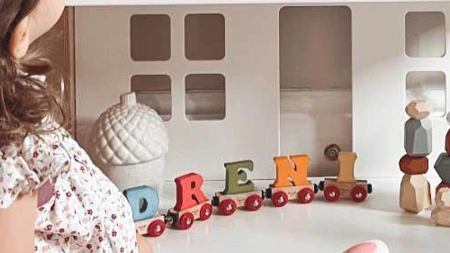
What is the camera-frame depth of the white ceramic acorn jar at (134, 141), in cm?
162.1
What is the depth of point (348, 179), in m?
1.729
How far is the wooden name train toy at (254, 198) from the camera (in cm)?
169.8
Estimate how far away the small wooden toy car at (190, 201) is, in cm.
164.2
